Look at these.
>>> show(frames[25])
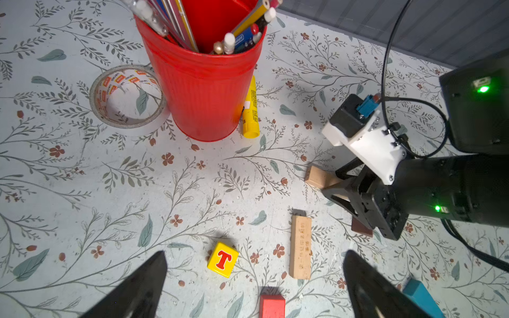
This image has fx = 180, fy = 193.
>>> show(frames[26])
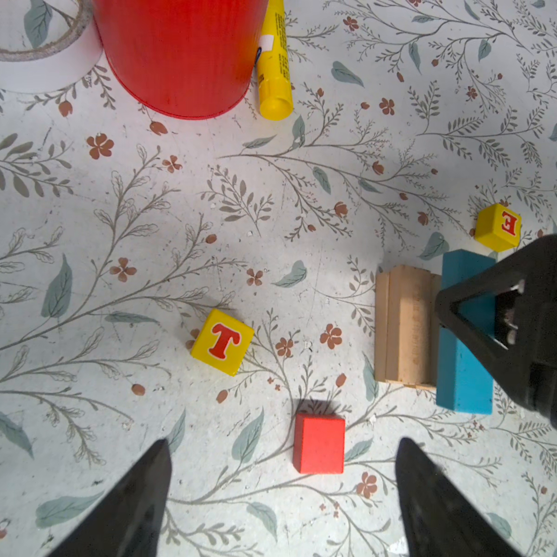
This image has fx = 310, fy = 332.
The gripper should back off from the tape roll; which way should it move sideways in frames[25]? right
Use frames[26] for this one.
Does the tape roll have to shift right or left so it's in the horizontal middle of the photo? right
